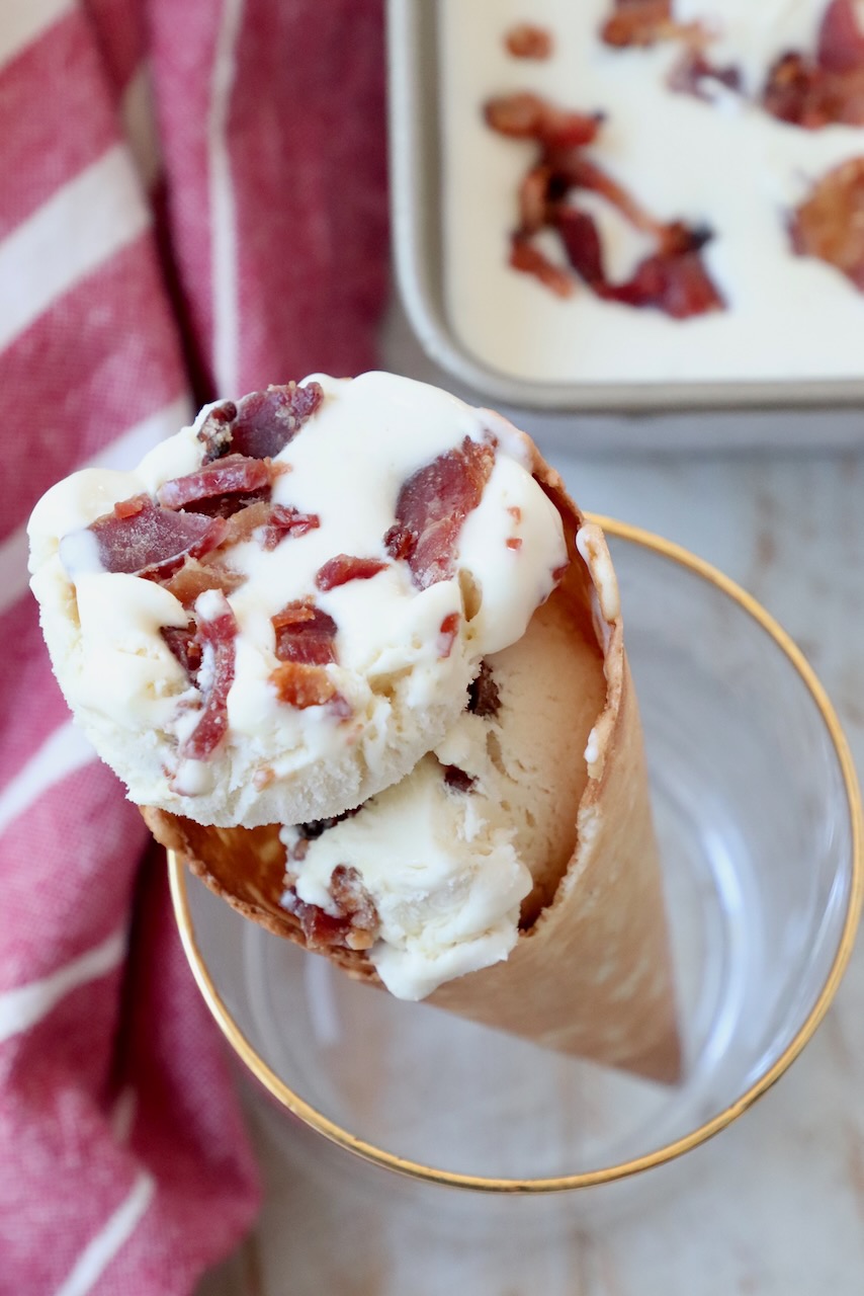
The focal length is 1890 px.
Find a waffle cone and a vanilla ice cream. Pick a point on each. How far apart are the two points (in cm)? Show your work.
Waffle cone: at (578, 862), depth ≈ 22.9 cm
Vanilla ice cream: at (290, 595), depth ≈ 21.7 cm
Difference across the image ≈ 4.7 cm
Depth difference = 22.9 - 21.7 = 1.2 cm
Total distance = √(difference across the image² + depth difference²) = √(4.7² + 1.2²) = 4.9 cm
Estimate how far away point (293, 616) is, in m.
0.214
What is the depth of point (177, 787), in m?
0.211
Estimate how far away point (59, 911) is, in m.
0.322
